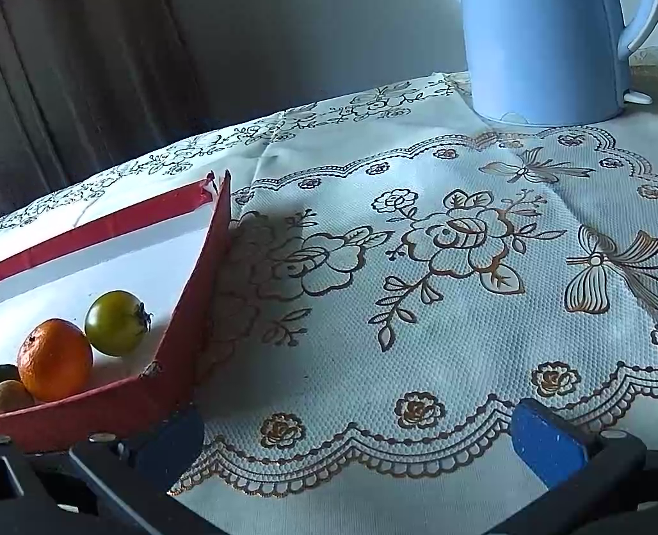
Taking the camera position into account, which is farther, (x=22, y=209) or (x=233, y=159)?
(x=22, y=209)

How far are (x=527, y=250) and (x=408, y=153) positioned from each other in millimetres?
161

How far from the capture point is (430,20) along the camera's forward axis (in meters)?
0.896

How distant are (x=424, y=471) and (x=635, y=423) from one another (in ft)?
0.246

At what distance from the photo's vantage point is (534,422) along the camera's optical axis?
0.360ft

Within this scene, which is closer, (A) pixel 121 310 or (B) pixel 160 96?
(A) pixel 121 310

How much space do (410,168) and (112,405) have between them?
0.256 m

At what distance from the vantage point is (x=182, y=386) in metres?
0.190

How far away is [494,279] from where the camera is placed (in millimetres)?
214

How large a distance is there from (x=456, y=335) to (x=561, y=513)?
13.5 cm

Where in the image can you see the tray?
[198, 282]

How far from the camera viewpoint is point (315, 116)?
528mm

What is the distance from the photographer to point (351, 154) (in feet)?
1.282

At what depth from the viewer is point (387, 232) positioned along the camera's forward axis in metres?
0.272

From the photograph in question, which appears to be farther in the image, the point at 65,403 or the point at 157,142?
the point at 157,142

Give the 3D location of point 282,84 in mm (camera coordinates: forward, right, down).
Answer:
(1148, -121, -460)

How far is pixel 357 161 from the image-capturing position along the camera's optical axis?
1.229ft

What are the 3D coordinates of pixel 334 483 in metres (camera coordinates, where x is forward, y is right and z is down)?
(0.150, 0.001, 0.072)
